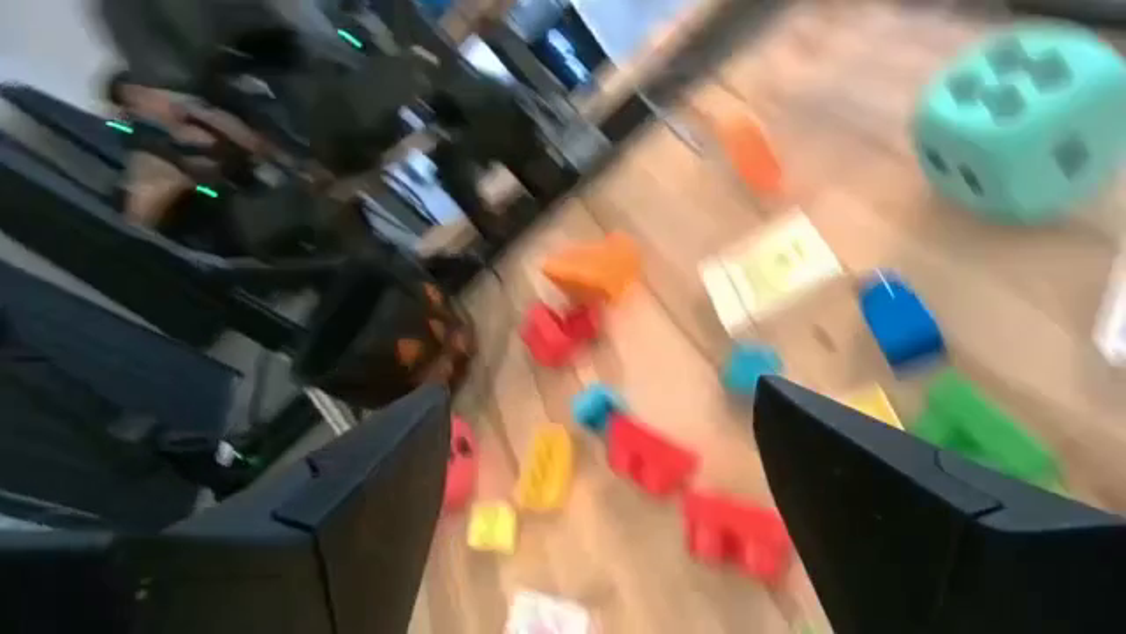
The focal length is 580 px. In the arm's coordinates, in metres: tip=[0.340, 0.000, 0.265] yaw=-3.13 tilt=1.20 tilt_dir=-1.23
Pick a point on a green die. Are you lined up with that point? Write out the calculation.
Green die: pixel (1017, 132)
Going straight down, the gripper lands: below the image
Error right in the image ≈ 0.136 m
Error up in the image ≈ 0.218 m
Image right, in the arm's axes = (cos(yaw), sin(yaw)) = (cos(-3.13), sin(-3.13)) = (-1.000, -0.012)
Image up, in the arm's axes = (-sin(yaw), cos(yaw)) = (0.012, -1.000)
Move = error right × image right + error up × image up = 0.136 × (-1.000, -0.012) + 0.218 × (0.012, -1.000) = (-0.133, -0.220) m
Goal = tip + move = (0.340, 0.000) + (-0.133, -0.220) = (0.207, -0.220) m
Length of the move = √((-0.133)² + (-0.220)²) = 0.257 m
Lined up (within 0.02 m)? 0.257 ≥ 0.02, so no
